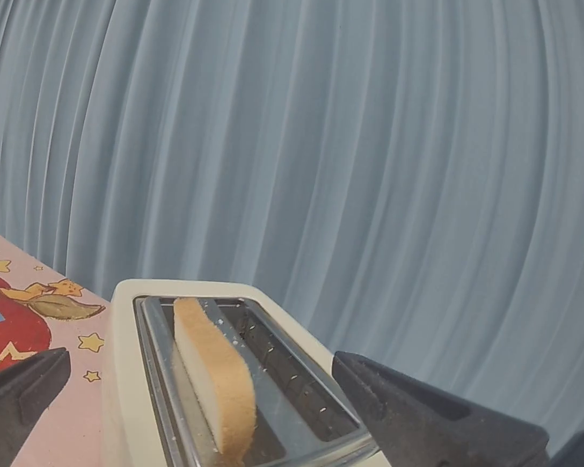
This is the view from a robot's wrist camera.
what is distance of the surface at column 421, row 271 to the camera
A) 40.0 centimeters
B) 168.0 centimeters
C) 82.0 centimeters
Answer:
C
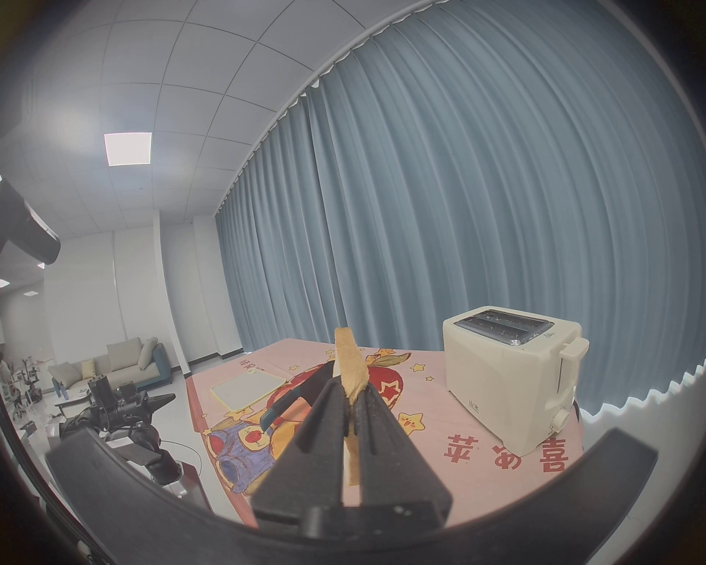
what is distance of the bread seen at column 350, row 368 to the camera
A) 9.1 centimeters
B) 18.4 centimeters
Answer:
A
